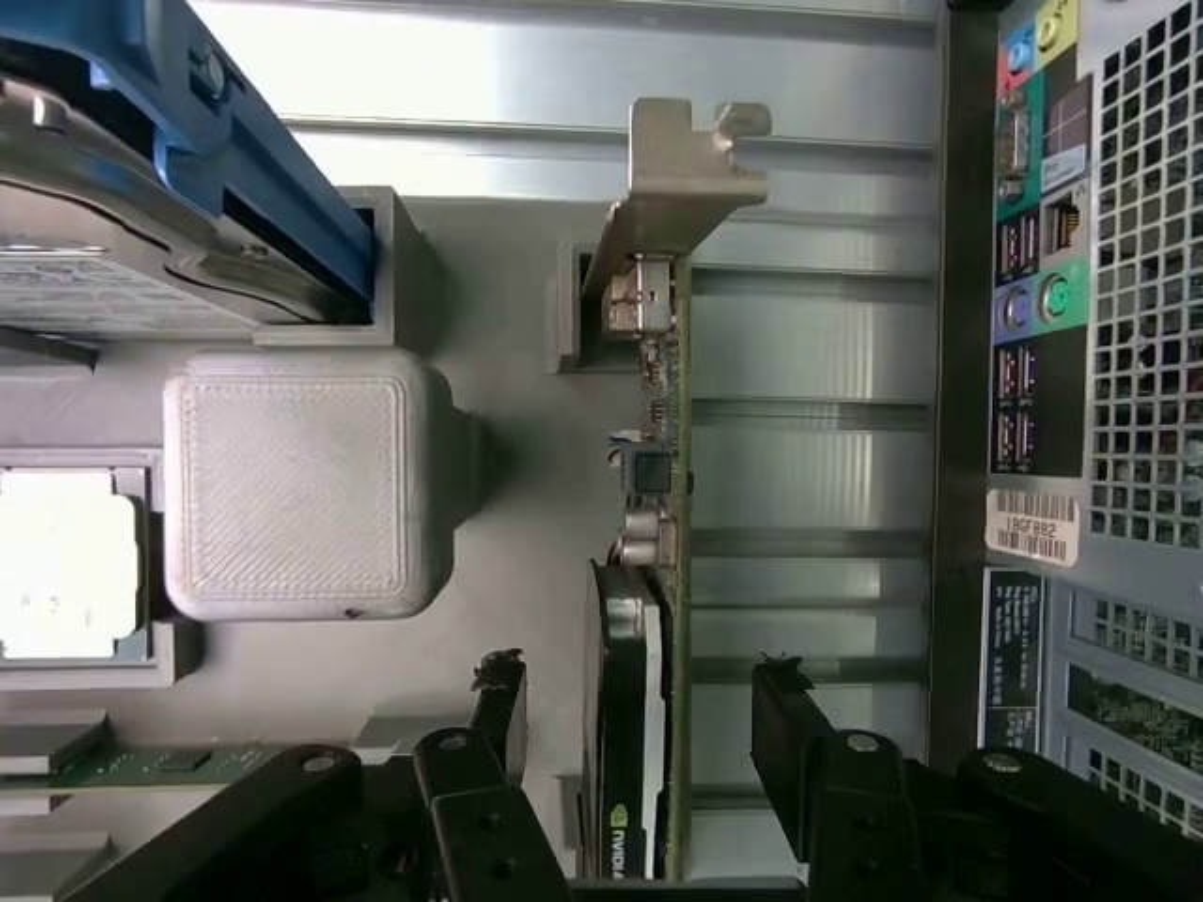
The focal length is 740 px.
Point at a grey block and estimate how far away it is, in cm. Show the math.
Position in the image: (301, 480)
Edges: (319, 350), (319, 619)
Size in the image = 619 - 350 = 269 px
True size ~ 2.8 cm
Depth = focal length * true size / size in the image = 740 * 2.8 / 269 = 7.7 cm
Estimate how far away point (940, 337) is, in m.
0.212
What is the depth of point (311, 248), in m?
0.135
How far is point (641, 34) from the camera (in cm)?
22.1
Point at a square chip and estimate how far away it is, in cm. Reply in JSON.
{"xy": [66, 564], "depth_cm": 19.6}
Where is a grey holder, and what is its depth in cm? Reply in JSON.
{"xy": [508, 376], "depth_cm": 21.9}
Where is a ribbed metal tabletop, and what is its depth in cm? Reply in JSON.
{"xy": [809, 451], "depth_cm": 22.7}
